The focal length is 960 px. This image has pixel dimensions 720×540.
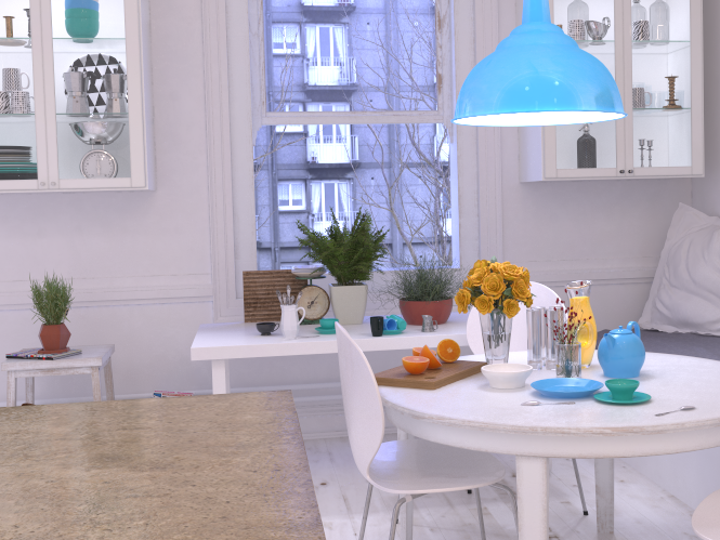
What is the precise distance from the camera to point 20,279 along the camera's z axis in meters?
4.62

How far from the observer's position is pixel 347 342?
2.46 meters

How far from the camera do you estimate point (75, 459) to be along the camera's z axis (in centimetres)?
126

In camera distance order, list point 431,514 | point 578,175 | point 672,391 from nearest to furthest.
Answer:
point 672,391, point 431,514, point 578,175

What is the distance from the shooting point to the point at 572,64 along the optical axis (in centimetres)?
284

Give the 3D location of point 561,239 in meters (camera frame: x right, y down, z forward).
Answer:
(1.04, -0.16, 4.90)

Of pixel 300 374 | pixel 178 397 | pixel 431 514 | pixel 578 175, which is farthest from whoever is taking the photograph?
pixel 300 374

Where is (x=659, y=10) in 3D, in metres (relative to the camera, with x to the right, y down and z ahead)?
(1.43, -1.24, 4.47)

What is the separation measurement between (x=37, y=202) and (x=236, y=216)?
0.92 m

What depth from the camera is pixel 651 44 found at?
14.7ft

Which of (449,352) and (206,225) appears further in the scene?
(206,225)

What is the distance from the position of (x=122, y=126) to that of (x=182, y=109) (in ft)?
1.54

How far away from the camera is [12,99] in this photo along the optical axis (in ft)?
13.7

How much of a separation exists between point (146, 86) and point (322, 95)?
916 mm

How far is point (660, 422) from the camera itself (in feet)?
7.23

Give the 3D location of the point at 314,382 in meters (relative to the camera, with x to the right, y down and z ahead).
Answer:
(-0.22, 0.56, 4.81)

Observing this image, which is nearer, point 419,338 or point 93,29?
point 419,338

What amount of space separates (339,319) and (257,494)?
314 centimetres

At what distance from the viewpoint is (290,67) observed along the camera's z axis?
190 inches

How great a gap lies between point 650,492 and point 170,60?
2.91m

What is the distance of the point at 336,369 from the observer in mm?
4817

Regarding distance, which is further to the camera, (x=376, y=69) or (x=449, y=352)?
(x=376, y=69)

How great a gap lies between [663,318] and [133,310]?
2.58m
